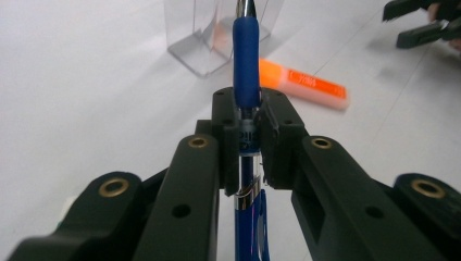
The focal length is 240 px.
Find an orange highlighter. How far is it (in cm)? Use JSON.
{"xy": [301, 84], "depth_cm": 24.0}
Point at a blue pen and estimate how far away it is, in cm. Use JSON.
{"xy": [246, 70], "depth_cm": 9.6}
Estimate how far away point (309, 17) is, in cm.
34.1
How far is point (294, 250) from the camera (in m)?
0.174
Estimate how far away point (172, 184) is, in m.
0.060
